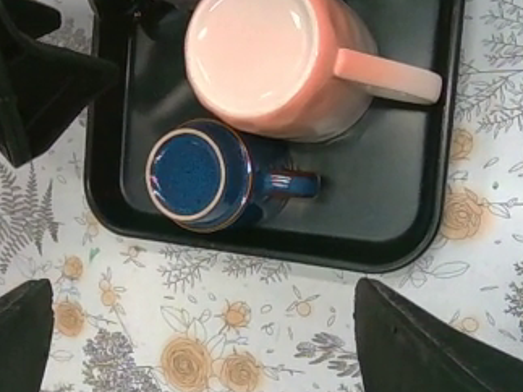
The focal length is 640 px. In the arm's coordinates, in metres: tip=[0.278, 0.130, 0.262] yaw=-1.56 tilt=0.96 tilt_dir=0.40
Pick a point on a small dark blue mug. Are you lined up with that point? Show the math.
Small dark blue mug: at (216, 177)
Spot straight below the gripper: (407, 238)
Error right in the picture ≈ -0.086 m
Error up in the picture ≈ 0.034 m
Picture right, in the arm's axes = (cos(yaw), sin(yaw)) = (cos(-1.56), sin(-1.56)) = (0.011, -1.000)
Picture up, in the arm's axes = (-sin(yaw), cos(yaw)) = (1.000, 0.011)
Move = error right · picture right + error up · picture up = -0.086 · (0.011, -1.000) + 0.034 · (1.000, 0.011) = (0.033, 0.086) m
Goal = tip + move = (0.278, 0.130) + (0.033, 0.086) = (0.311, 0.216) m
Length of the move = √(0.033² + 0.086²) = 0.092 m
Lined up (within 0.02 m)? 0.092 ≥ 0.02, so no
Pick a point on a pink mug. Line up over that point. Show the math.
Pink mug: at (284, 63)
Spot straight below the gripper: (407, 238)
Error right in the picture ≈ -0.042 m
Error up in the picture ≈ 0.087 m
Picture right, in the arm's axes = (cos(yaw), sin(yaw)) = (cos(-1.56), sin(-1.56)) = (0.011, -1.000)
Picture up, in the arm's axes = (-sin(yaw), cos(yaw)) = (1.000, 0.011)
Move = error right · picture right + error up · picture up = -0.042 · (0.011, -1.000) + 0.087 · (1.000, 0.011) = (0.087, 0.043) m
Goal = tip + move = (0.278, 0.130) + (0.087, 0.043) = (0.365, 0.173) m
Length of the move = √(0.087² + 0.043²) = 0.097 m
Already lined up (within 0.02 m)? 0.097 ≥ 0.02, so no
